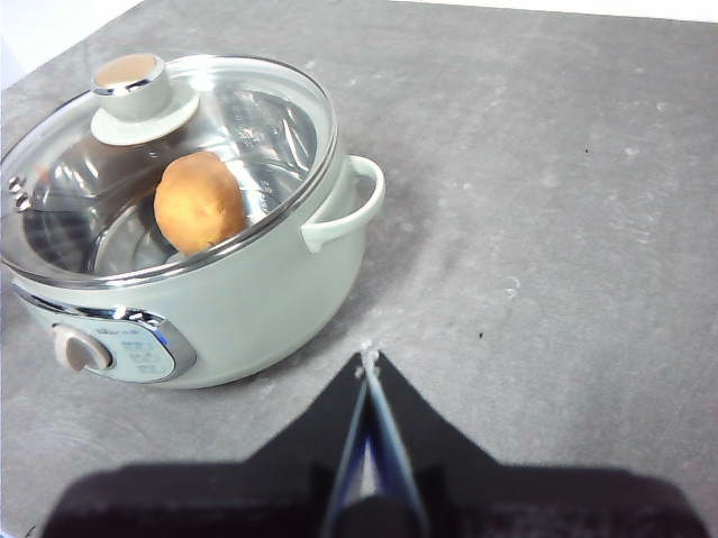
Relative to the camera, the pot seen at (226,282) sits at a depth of 11.5 inches.
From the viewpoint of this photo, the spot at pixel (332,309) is 14.5 inches away.
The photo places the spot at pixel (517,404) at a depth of 13.3 inches.
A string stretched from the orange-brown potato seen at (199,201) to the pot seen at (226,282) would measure 4.0 inches.
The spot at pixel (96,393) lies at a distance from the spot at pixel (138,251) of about 4.5 inches.
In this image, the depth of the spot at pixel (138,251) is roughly 16.5 inches.
